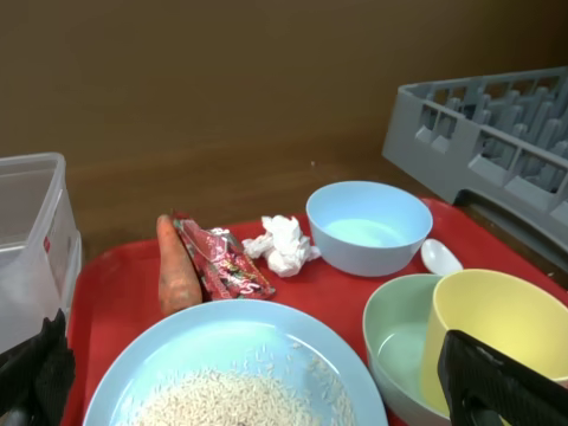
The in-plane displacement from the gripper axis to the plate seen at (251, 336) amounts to 4 millimeters to the left and 147 millimeters down.
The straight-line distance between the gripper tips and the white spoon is 325 millimeters.
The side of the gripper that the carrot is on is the left.
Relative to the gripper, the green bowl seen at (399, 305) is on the right.
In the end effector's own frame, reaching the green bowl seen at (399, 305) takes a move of 112 millimeters to the right, 123 millimeters down and 167 millimeters forward.
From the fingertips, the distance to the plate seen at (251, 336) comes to 216 millimeters.
